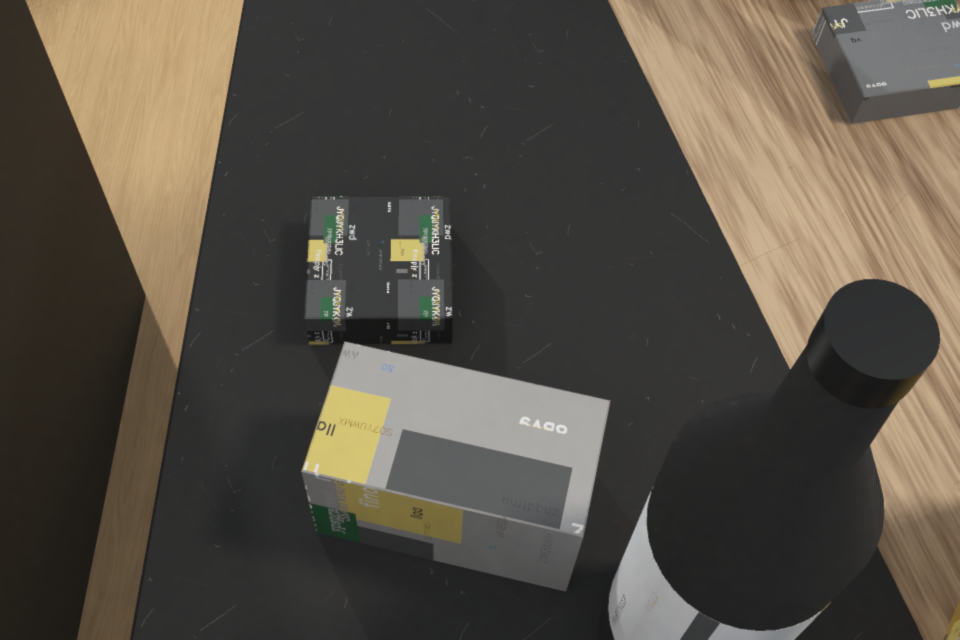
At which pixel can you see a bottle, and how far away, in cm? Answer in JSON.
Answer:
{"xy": [775, 485], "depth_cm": 36.5}

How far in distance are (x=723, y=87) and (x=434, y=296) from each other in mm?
247

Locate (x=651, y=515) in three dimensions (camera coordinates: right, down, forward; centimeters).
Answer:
(6.2, 7.0, 43.1)

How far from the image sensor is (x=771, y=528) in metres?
0.37

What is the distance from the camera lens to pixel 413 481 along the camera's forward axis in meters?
0.52

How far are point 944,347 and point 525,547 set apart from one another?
0.27m

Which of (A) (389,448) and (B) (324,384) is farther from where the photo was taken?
(B) (324,384)

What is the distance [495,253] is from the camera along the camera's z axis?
0.68 m

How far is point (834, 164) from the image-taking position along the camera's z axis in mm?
715

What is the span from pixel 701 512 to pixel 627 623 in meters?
0.13

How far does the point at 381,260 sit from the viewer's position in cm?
63.7

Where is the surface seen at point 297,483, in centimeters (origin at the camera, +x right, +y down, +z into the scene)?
(-9.2, 8.2, 60.4)

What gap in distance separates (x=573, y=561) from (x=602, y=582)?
0.05 m

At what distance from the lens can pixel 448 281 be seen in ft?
2.07

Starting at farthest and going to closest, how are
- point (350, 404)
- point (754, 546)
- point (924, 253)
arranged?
point (924, 253)
point (350, 404)
point (754, 546)

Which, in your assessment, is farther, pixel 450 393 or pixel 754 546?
pixel 450 393

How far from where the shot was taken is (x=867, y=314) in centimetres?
31.3

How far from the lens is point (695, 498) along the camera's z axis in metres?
0.39
